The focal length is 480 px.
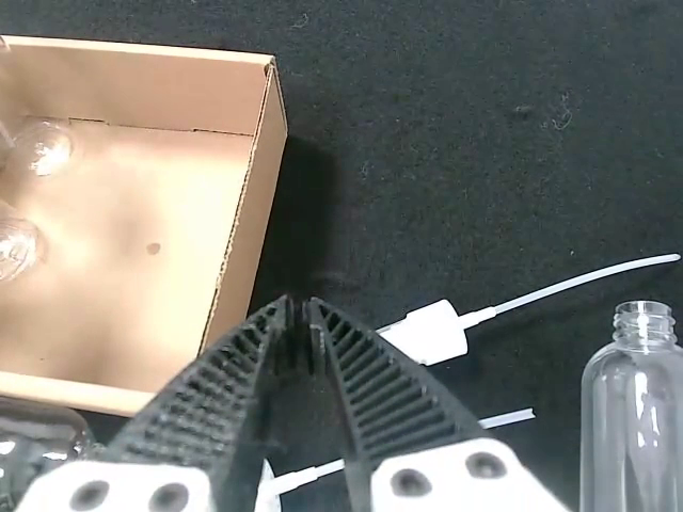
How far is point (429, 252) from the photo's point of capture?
22.4 centimetres

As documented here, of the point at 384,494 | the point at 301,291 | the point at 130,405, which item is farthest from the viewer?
the point at 301,291

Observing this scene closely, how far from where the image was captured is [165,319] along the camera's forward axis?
217 mm

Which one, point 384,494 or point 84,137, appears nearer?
point 384,494

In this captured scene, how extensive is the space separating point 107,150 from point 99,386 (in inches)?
5.45

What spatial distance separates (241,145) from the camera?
255 mm

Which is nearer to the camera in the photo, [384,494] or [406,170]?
[384,494]

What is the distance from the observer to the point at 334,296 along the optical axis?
0.715ft

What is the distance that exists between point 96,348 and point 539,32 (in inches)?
11.21

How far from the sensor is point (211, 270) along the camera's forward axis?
226mm

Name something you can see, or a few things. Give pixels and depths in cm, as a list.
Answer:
- cardboard box (138,245): 23.4 cm

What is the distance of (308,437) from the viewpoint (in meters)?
0.194

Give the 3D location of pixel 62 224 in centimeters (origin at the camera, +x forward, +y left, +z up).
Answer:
(24.1, 13.5, 1.3)

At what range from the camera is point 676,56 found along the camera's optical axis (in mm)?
264

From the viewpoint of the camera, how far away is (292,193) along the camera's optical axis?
9.54 inches

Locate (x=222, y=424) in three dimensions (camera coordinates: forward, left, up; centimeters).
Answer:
(8.8, 2.1, -3.1)

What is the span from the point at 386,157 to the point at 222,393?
17.7 centimetres

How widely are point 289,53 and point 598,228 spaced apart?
0.191 metres
